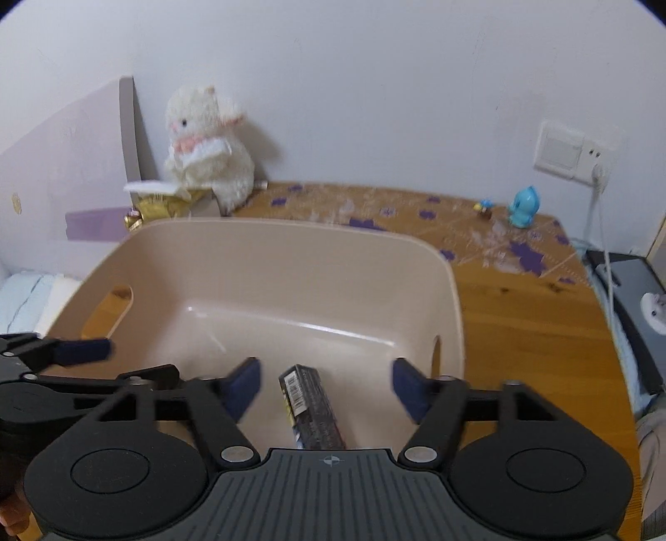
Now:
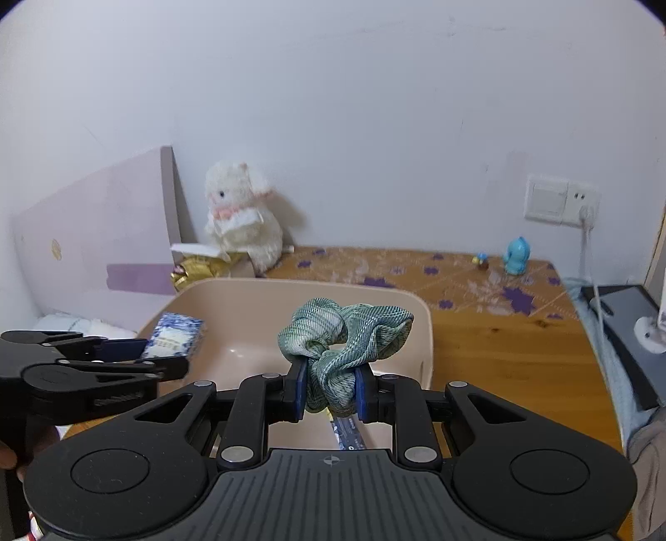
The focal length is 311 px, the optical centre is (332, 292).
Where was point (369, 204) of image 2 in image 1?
[357, 135]
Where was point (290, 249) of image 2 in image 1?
[263, 185]
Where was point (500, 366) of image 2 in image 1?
[513, 335]
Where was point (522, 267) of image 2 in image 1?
[529, 220]
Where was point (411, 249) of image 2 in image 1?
[402, 189]
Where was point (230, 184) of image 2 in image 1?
[194, 111]
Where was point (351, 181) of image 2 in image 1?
[337, 108]
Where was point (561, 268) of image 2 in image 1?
[567, 226]
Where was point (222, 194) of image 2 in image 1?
[184, 122]
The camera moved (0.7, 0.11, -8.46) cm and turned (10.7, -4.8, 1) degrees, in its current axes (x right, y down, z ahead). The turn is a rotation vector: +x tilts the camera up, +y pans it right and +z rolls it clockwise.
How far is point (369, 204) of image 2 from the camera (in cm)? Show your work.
In image 1: (357, 135)
Lens distortion: too large to triangulate
Depth by eye ≈ 60.3 cm
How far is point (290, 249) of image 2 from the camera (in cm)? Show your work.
In image 1: (263, 185)
Lens distortion: too large to triangulate
Depth by eye ≈ 68.5 cm
